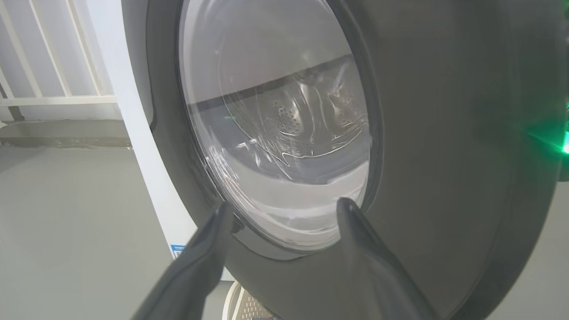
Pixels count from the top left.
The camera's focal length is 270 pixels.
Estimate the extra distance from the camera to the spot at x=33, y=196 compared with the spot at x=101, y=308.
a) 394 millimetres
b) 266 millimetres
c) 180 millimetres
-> a
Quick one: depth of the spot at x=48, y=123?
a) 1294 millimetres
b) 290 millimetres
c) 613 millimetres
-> a
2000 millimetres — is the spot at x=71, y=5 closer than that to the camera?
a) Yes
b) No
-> a
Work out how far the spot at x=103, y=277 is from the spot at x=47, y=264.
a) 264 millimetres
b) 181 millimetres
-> b
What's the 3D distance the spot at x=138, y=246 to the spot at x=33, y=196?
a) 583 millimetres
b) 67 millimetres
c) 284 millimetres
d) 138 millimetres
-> a
